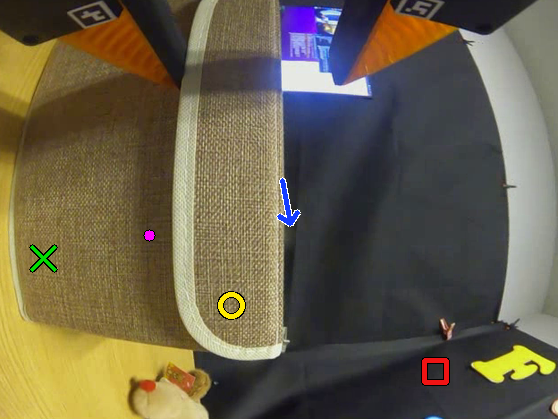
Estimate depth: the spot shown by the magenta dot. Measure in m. The depth is 0.130 meters.
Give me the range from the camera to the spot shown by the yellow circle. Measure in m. That's 0.115 meters.
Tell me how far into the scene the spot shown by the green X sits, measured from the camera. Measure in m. About 0.130 meters.
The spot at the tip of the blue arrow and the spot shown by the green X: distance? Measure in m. approx 0.934 meters
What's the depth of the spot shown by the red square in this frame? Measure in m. Close to 0.841 meters.
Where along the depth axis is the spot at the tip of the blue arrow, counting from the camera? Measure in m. Depth: 1.047 meters.
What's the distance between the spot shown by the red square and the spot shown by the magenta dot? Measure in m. I'd say 1.208 meters.
